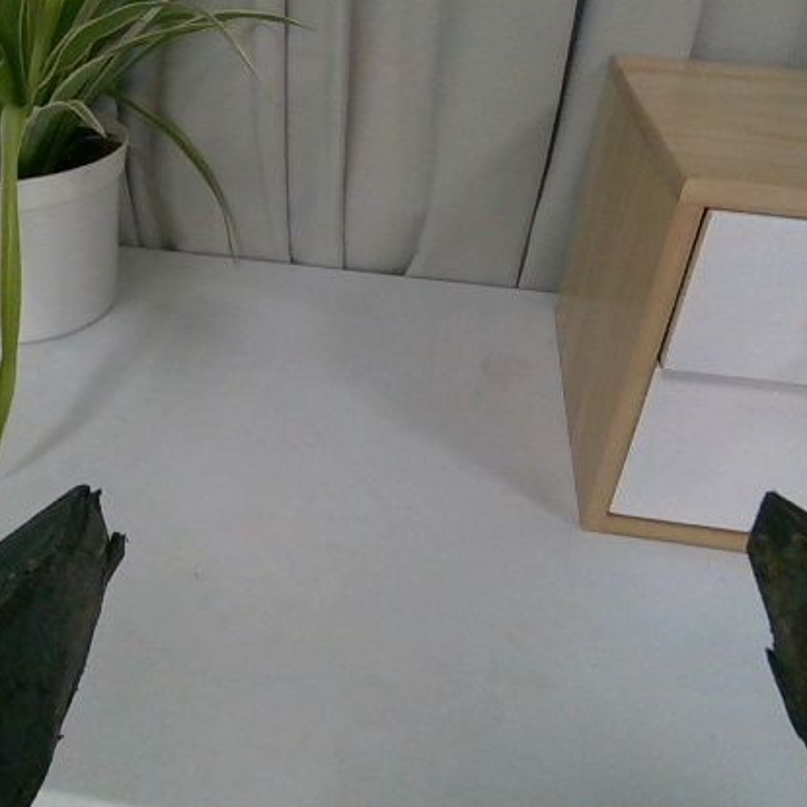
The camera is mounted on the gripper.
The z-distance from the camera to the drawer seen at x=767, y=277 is 0.334 m.
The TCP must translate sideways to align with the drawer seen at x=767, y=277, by 0.172 m right.
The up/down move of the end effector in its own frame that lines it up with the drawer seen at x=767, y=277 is 0.063 m down.
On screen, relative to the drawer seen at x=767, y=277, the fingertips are lower.
